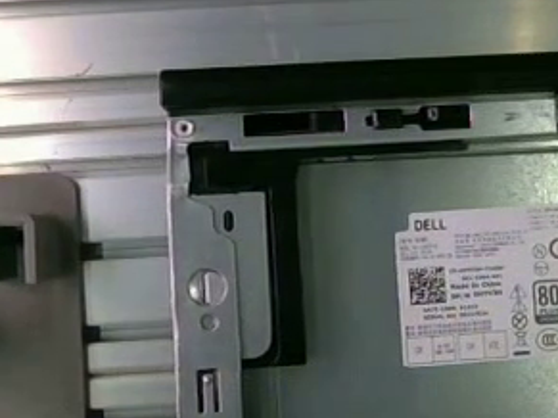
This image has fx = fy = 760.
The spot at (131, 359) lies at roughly 36.6 centimeters from the camera.
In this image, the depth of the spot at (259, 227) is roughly 19.8 centimeters.
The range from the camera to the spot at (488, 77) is 20.2 centimeters.
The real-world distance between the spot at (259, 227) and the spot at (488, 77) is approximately 7.2 centimeters.
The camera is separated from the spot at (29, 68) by 36.4 centimeters.
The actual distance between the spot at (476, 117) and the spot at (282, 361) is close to 8.2 centimeters.
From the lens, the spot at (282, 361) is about 20.0 centimeters away.
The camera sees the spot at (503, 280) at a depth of 21.4 centimeters.
